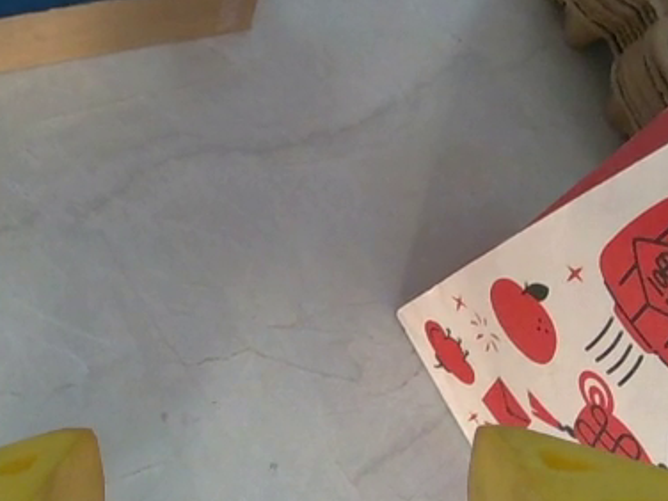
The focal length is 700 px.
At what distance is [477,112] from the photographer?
1.517 ft

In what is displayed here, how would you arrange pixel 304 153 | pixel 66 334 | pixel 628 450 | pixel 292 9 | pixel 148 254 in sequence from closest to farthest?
pixel 628 450 < pixel 66 334 < pixel 148 254 < pixel 304 153 < pixel 292 9

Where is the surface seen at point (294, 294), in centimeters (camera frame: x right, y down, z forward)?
(-2.3, 2.4, 39.0)

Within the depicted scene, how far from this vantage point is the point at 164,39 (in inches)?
16.20

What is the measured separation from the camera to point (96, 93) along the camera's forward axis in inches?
15.57

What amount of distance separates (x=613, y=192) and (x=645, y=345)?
5.1 cm

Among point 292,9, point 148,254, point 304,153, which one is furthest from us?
point 292,9

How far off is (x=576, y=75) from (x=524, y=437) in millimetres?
456

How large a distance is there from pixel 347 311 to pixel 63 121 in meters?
0.20

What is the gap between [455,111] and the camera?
0.46m

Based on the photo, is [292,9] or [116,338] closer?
[116,338]

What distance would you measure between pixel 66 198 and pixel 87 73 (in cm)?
8.1

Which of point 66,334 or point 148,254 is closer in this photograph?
point 66,334

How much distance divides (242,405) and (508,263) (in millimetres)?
158

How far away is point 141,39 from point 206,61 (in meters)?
0.04

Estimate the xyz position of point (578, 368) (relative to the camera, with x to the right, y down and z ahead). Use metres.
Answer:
(0.091, 0.044, 0.274)

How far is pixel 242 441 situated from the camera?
1.175 ft

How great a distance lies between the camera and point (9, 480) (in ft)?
0.24

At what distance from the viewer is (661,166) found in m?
0.21

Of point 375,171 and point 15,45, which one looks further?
point 375,171

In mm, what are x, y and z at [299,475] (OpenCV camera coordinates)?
(-18, 113, 361)

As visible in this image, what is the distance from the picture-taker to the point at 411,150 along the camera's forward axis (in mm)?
440

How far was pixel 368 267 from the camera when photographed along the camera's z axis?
407 millimetres
